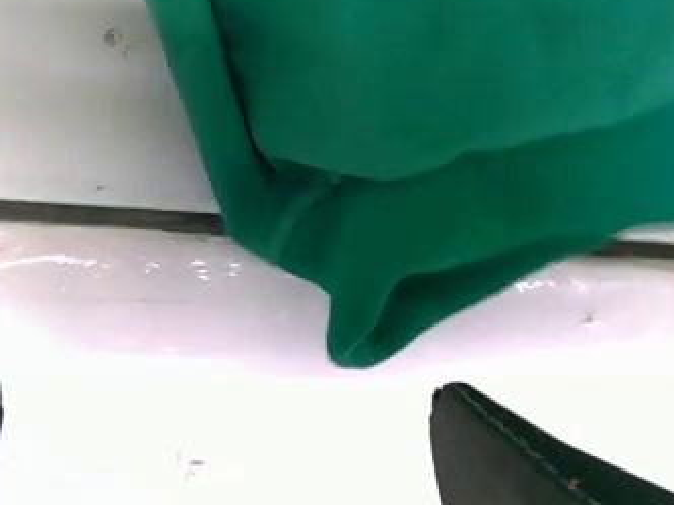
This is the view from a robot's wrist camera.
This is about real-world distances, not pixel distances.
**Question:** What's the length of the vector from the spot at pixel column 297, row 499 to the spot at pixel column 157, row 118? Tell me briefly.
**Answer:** Roughly 16.1 cm in a straight line.

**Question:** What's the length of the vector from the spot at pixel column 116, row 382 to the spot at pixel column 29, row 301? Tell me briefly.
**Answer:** Roughly 4.1 cm in a straight line.

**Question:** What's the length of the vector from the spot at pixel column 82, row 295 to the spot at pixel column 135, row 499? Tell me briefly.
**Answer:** Roughly 9.5 cm in a straight line.

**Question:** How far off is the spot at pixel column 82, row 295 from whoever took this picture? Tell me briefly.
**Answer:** About 21.6 cm from the camera.

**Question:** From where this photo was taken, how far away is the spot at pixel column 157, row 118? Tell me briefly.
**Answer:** About 19.5 cm from the camera.

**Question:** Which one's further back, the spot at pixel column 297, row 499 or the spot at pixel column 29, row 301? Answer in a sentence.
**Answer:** The more distant is the spot at pixel column 297, row 499.

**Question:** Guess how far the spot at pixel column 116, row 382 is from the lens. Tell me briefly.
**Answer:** 23.7 cm, roughly.

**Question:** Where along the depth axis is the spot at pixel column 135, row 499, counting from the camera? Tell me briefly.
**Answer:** It's roughly 27.3 cm from the lens.

